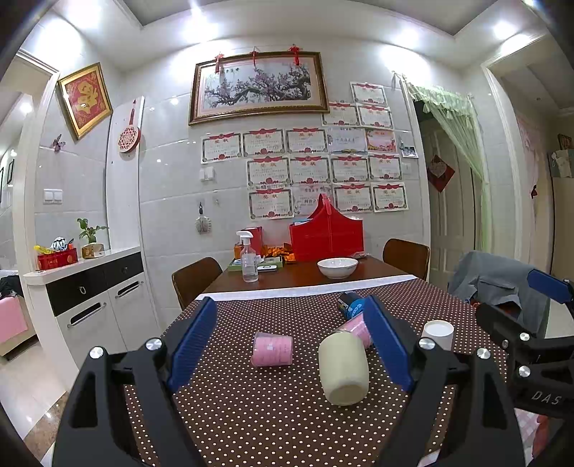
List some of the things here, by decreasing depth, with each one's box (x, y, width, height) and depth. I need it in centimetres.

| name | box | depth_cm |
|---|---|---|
| framed blossom painting | [189, 51, 140, 74] | 127.6 |
| red gift basket | [290, 194, 74, 67] | 122.2 |
| brown chair | [382, 239, 48, 41] | 100.7 |
| clear spray bottle | [236, 231, 22, 52] | 93.4 |
| brown chair | [172, 257, 50, 53] | 89.0 |
| white bowl | [317, 258, 41, 21] | 84.1 |
| blue black can | [337, 291, 28, 30] | 49.2 |
| pink cup | [337, 313, 35, 36] | 37.4 |
| pink cup | [251, 332, 41, 35] | 35.2 |
| white cup | [318, 332, 51, 74] | 26.8 |
| white cup | [421, 320, 33, 31] | 26.0 |

